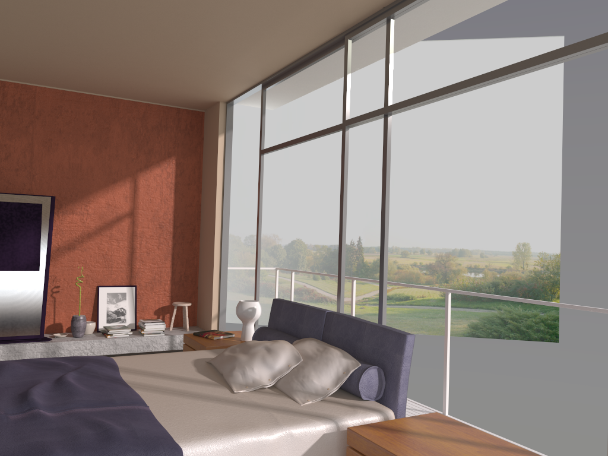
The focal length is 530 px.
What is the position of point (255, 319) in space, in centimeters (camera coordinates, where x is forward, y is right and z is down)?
(448, -42, 78)

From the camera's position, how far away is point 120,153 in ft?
21.5

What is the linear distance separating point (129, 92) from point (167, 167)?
1042 millimetres

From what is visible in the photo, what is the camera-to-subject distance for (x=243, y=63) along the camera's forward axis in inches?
203

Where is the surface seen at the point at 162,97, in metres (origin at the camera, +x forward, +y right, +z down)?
(6.50, -1.74, -1.61)

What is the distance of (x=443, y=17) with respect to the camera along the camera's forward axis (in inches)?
157

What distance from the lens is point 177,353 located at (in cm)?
392

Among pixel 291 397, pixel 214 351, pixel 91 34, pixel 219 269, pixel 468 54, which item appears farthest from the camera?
pixel 468 54

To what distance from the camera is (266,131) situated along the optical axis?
24.0 meters

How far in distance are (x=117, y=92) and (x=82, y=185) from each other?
119 cm

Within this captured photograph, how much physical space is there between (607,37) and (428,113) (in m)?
21.2

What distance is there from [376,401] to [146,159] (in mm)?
4804

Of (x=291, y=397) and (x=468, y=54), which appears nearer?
(x=291, y=397)

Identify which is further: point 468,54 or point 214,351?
point 468,54

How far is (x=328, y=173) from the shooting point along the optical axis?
2344cm

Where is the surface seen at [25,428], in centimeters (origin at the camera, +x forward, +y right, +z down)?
(223, -118, 85)

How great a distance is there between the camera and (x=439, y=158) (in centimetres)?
2262

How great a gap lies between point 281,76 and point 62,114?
277 cm

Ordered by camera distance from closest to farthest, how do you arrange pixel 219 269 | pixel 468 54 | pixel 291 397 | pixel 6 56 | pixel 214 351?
pixel 291 397, pixel 214 351, pixel 6 56, pixel 219 269, pixel 468 54

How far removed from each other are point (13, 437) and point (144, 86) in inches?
185

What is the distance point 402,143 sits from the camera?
75.2ft

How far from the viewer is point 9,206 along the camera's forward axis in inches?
221

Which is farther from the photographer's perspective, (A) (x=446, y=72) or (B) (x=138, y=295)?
(A) (x=446, y=72)
